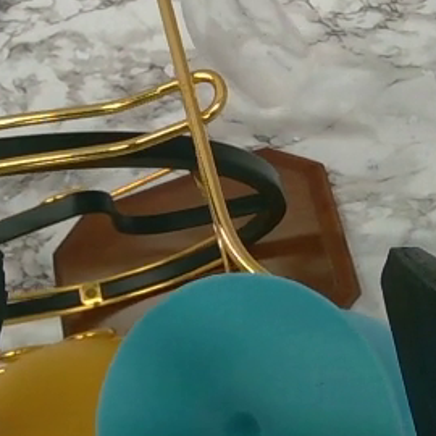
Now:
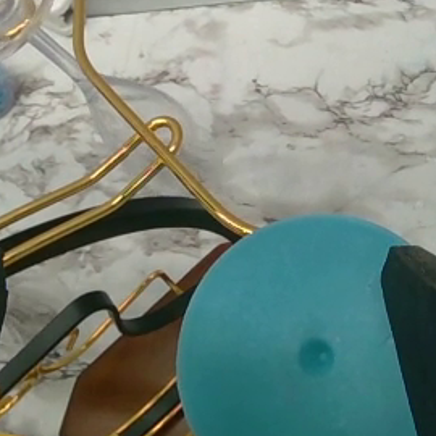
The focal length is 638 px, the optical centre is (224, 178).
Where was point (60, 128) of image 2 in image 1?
[41, 45]
